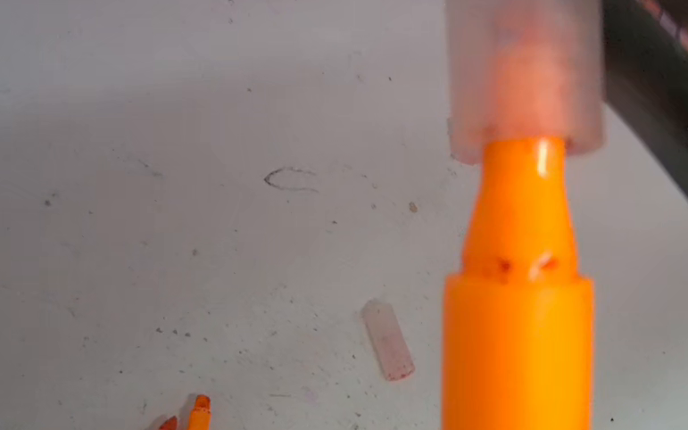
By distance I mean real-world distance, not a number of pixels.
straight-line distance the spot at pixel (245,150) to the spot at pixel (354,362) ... 13.6 cm.
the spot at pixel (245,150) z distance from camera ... 37.3 cm.
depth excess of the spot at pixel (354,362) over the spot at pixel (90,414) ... 4.2 cm.
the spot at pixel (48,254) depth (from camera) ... 30.0 cm.
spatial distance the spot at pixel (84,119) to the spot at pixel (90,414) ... 15.0 cm.
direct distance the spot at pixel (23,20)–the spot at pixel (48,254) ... 14.4 cm.
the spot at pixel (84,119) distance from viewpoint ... 35.2 cm.
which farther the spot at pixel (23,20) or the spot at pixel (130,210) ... The spot at pixel (23,20).
